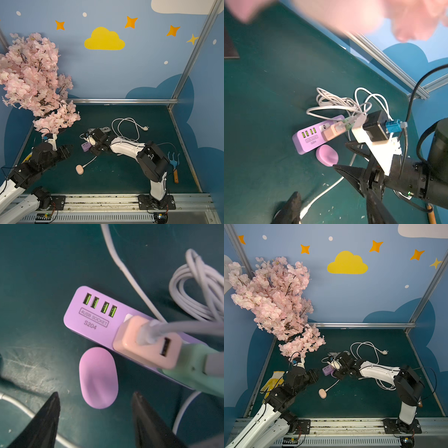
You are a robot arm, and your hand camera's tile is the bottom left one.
The lilac oval case near (98,375) — how far ahead of the fingertips along the approach axis? Report lengths in mm. 36 mm
How far left/right must the TCP travel to sit in line with the lilac oval case near (98,375)? Report lengths in mm. right: 4 mm
